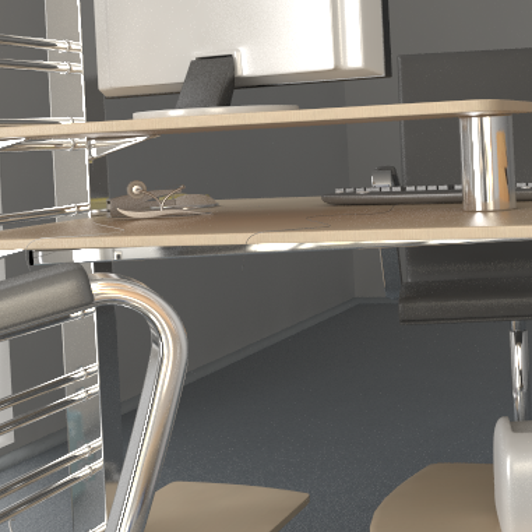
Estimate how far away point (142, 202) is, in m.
2.179
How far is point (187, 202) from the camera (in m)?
2.370
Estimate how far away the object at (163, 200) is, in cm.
209.6
